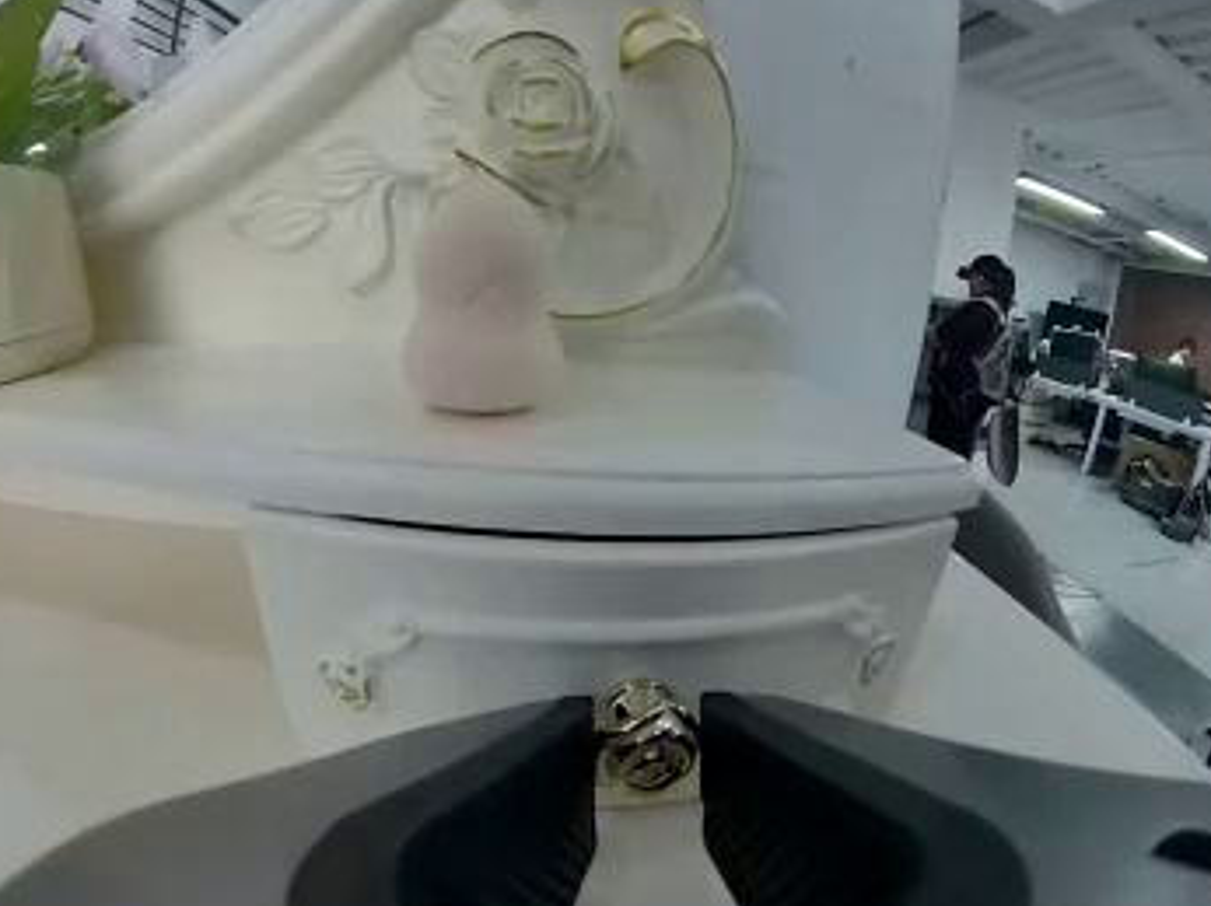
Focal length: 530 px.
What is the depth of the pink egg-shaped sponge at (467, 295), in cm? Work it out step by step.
Physical size ≈ 3.0 cm
Edges: (418, 295), (544, 295)
Size in the image = 544 - 418 = 126 px
Distance = focal length * physical size / size in the image = 530 * 3.0 / 126 = 12.6 cm
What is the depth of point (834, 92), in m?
0.24
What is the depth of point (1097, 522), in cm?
301.1
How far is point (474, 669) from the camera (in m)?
0.10
